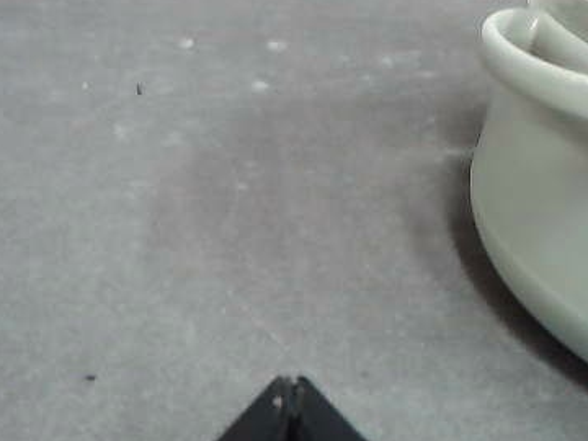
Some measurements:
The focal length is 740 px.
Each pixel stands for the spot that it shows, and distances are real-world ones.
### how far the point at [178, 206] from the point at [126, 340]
9.5 cm.

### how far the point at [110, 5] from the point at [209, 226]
30.7 cm.

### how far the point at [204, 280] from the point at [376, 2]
39.9 cm.

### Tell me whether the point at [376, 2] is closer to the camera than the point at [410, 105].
No.

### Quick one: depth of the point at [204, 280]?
31.5 cm.

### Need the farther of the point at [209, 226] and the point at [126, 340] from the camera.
The point at [209, 226].

